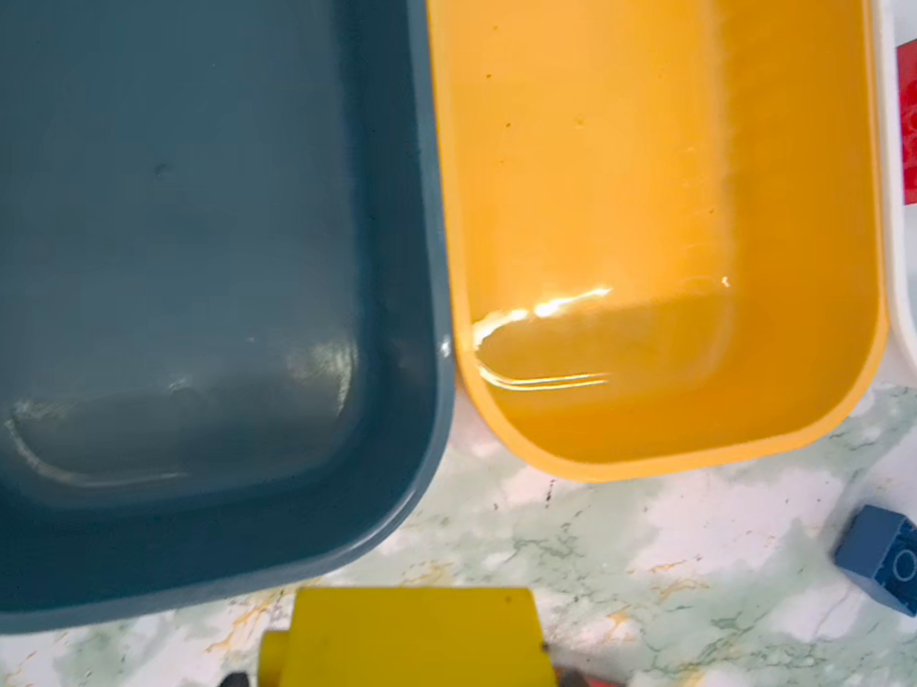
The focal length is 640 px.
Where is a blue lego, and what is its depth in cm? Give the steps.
Location: (888, 555)
Opposite edges: (870, 594), (910, 521)
Size in pixels = √((910 − 870)² + (594 − 521)²) = 83 px
Real size ≈ 3.5 cm
Distance = focal length × real size / size in pixels = 640 × 3.5 / 83 = 27.0 cm
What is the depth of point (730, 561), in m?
0.291
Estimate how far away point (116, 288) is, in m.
0.225
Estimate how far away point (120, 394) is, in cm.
22.5
